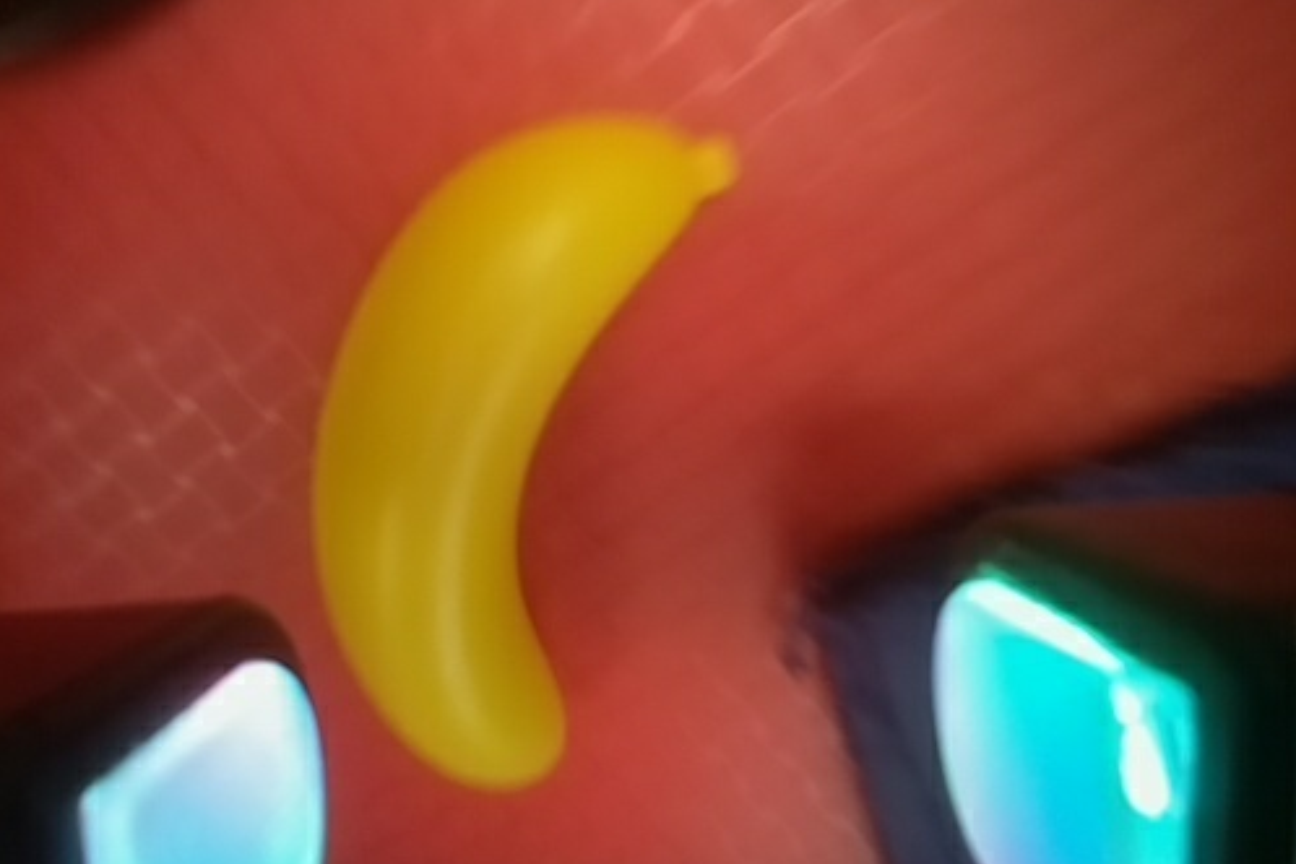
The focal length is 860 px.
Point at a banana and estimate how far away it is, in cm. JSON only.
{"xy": [511, 266], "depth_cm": 9.0}
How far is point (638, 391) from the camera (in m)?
0.109
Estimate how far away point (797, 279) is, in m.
0.108
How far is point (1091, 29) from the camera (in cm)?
10.4
